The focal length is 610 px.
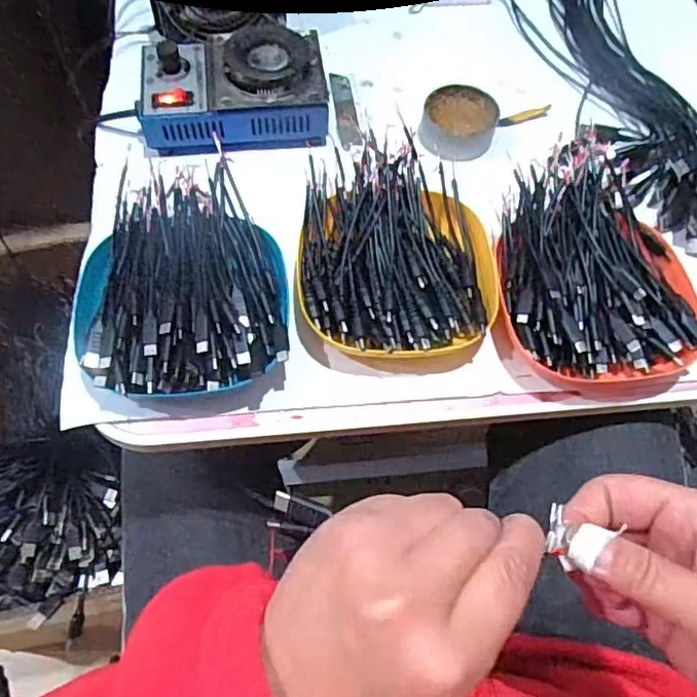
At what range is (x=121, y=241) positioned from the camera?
0.420m

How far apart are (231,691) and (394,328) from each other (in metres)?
0.247

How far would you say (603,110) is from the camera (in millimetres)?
551

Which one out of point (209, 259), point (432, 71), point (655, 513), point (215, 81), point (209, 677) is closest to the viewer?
point (209, 677)

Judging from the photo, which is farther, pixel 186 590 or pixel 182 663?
pixel 186 590

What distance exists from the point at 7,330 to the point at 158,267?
21.62 inches

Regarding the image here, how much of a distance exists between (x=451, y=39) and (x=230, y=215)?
1.038ft

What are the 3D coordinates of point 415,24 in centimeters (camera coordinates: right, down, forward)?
(6.7, -32.2, 60.8)

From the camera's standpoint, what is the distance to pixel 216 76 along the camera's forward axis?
49.7 cm

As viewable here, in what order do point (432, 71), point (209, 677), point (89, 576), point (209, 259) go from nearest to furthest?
point (209, 677)
point (209, 259)
point (432, 71)
point (89, 576)

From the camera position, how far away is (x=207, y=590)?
10.01 inches

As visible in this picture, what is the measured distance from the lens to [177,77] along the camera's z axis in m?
0.503

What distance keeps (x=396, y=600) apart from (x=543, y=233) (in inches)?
12.05

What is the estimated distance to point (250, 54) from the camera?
49.5 cm

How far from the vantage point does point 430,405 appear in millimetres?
414

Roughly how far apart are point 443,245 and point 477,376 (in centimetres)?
9.8

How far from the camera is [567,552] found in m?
0.240

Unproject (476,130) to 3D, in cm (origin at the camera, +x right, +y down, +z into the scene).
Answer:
(10.6, -18.1, 50.8)

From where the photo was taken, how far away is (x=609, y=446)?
1.461 ft

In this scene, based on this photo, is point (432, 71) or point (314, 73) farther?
point (432, 71)

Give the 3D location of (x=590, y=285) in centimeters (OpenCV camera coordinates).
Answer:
(16.7, -4.4, 42.3)

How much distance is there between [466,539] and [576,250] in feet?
0.907

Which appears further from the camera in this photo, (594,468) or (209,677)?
(594,468)
